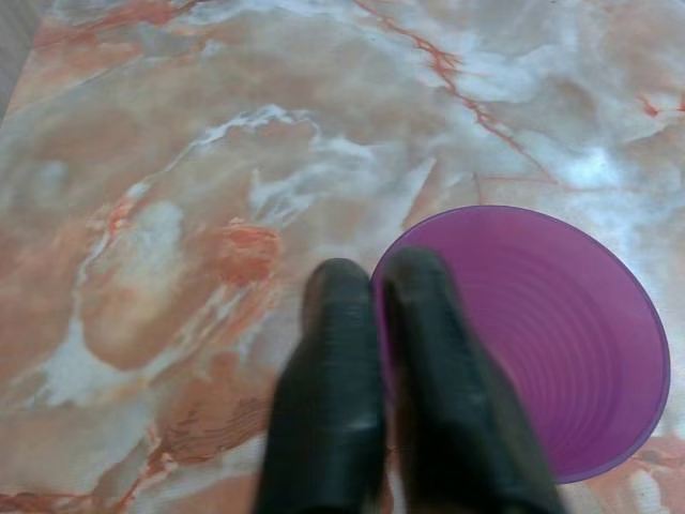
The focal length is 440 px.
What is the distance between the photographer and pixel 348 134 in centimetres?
27.8

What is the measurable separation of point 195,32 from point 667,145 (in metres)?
0.351

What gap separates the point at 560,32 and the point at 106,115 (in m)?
0.337

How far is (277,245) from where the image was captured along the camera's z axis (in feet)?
0.767

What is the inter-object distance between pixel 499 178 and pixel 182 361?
0.637ft

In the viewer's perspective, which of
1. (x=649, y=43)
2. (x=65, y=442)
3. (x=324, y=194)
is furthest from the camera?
(x=649, y=43)

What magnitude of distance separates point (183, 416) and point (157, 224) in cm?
11.1

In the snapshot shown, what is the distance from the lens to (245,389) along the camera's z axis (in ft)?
0.631

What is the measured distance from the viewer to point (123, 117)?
0.992 ft

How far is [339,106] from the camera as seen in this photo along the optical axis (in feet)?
0.964

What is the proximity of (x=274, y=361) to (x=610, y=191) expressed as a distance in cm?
20.2

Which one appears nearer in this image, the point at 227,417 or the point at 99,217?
the point at 227,417

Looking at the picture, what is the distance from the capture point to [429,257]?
0.294 feet

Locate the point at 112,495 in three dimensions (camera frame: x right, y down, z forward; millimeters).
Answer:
(-92, 95, 172)

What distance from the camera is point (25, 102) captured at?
1.047ft

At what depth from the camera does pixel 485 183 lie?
24.8cm

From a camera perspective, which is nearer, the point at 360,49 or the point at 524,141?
the point at 524,141

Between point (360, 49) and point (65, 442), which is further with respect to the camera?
point (360, 49)

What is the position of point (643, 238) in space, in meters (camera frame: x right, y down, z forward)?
(0.153, -0.008, 0.222)

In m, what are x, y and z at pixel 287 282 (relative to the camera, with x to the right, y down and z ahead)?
(-0.029, 0.014, 0.221)

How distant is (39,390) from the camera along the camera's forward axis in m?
0.198

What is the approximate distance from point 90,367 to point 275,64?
240 millimetres

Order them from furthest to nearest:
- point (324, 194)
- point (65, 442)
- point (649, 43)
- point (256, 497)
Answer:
point (649, 43) → point (324, 194) → point (65, 442) → point (256, 497)
